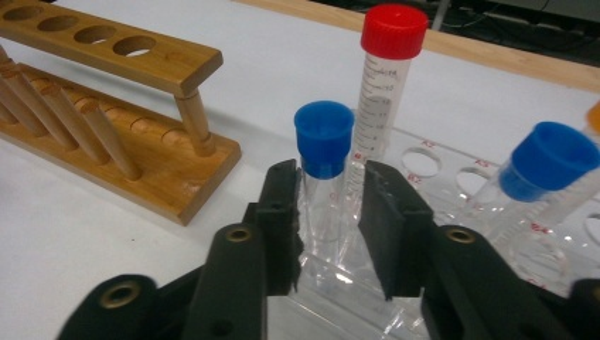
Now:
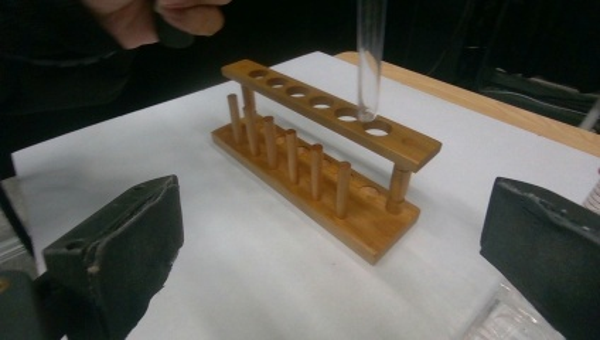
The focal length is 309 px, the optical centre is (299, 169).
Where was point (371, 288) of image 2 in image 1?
[182, 256]
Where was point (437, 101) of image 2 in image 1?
[270, 14]
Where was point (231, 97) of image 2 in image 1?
out of view
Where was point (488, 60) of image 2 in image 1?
out of view
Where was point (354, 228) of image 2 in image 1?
[152, 188]
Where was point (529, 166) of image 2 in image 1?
[362, 69]
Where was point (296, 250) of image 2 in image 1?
[81, 236]
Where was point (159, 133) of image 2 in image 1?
out of view
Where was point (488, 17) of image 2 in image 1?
out of view
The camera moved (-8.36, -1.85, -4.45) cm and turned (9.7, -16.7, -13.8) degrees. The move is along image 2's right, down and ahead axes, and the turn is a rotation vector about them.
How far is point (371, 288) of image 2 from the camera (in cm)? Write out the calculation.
Same point in image 1: (182, 256)
Lens distortion: small
Without the rotation = (182, 256) rotated by (-9.7, 16.7, 13.8) degrees = (250, 287)
Disparity in x = 250 − 371 = -121 px
Pixels from centre = 250 − 299 = -49 px
Depth = (focal length × move right − pixels from centre × move ahead) / disparity = (309 × (-8.36) − (-49) × (-4.45)) / (-121) = (-2583.24 − 218.05) / (-121) = -2801.29 / (-121) = 23.2 cm
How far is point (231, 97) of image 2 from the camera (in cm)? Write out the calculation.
Same point in image 1: out of view, so can't triangulate
Depth by eye ≈ 31.3 cm
